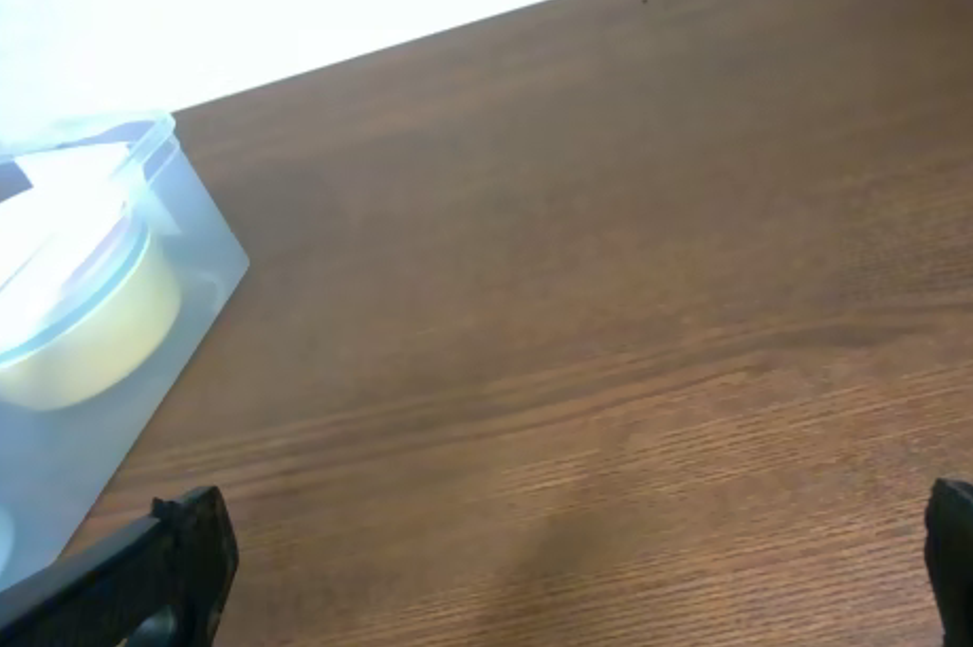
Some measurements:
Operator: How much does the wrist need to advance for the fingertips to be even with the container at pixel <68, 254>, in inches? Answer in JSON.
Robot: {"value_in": 7.1}
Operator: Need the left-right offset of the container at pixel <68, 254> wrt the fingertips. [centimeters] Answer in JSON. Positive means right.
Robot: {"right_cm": -20.1}
